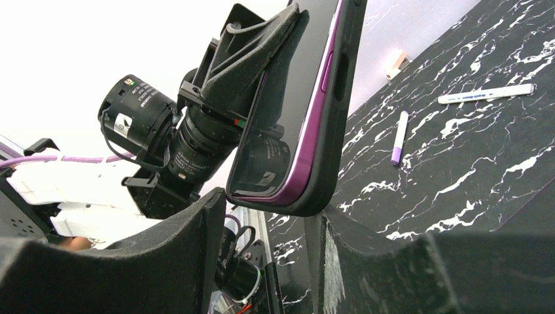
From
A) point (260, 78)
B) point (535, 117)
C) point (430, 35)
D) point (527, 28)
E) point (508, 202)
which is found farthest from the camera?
point (430, 35)

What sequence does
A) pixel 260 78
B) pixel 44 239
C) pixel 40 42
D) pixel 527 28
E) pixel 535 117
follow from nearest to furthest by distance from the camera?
pixel 260 78 < pixel 535 117 < pixel 44 239 < pixel 527 28 < pixel 40 42

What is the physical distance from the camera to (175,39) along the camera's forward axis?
22.71 inches

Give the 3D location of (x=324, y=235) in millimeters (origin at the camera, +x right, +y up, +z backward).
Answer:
(15, -24, -89)

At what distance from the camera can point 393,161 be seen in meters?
0.443

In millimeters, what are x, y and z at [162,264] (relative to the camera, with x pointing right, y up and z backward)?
(-27, -24, -66)

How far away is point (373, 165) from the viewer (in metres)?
0.480

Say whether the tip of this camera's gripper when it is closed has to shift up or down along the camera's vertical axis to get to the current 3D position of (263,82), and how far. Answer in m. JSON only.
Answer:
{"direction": "up", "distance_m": 0.065}

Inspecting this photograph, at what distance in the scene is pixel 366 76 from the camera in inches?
26.13

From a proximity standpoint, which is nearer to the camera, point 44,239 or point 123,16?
point 44,239

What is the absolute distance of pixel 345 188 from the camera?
491 mm

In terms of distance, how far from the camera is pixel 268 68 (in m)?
0.172

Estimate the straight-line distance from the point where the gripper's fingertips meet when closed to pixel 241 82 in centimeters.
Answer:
7.5

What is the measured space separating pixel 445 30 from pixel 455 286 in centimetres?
74.6

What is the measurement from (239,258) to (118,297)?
1.410 ft

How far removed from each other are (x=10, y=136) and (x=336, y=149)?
0.774 metres

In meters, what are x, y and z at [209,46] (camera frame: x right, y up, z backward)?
(-0.059, 0.098, -0.246)

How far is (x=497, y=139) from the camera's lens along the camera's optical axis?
13.68 inches

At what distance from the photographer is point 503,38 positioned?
0.466 metres

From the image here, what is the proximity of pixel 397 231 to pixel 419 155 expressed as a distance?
0.130 metres

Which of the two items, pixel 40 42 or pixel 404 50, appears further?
pixel 404 50

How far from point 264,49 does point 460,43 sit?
54.6 cm

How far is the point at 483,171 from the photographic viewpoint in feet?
1.086

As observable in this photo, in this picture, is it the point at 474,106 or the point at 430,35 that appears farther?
the point at 430,35

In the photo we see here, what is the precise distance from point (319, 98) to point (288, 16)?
0.073 meters

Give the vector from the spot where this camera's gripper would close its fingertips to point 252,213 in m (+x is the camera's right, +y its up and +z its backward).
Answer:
(-0.051, -0.109, -0.522)

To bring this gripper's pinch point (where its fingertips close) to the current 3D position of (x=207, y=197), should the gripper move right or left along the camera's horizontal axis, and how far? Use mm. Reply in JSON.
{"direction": "left", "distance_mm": 23}
